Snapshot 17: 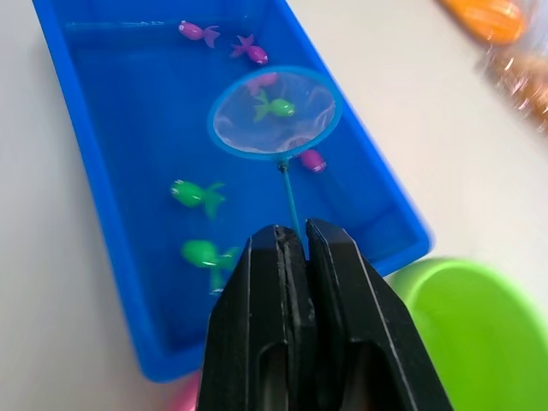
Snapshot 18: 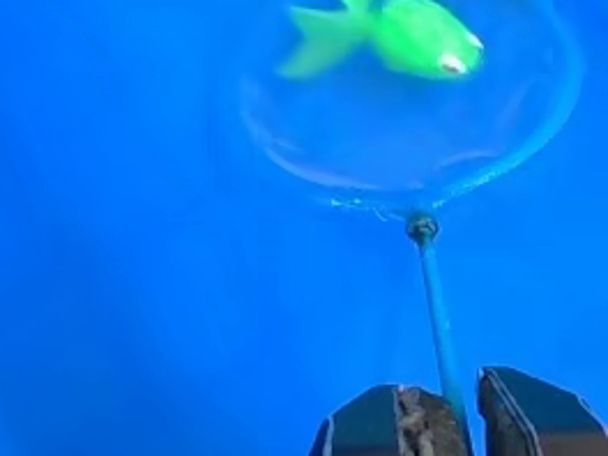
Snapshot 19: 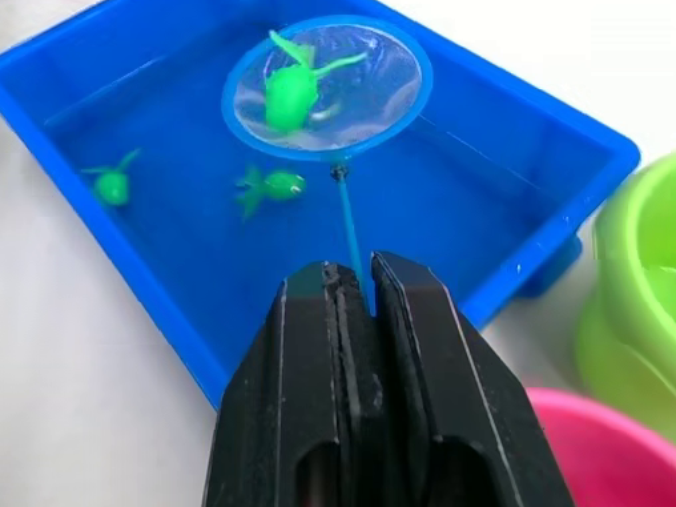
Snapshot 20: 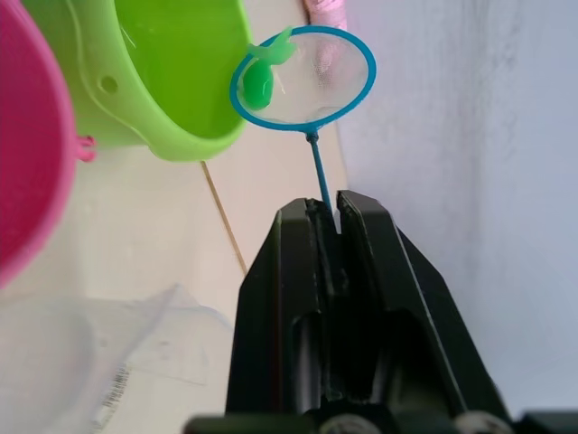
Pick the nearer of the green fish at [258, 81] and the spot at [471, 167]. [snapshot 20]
the green fish at [258, 81]
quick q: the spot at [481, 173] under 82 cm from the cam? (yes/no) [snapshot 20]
yes
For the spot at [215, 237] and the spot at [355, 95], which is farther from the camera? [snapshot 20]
the spot at [215, 237]
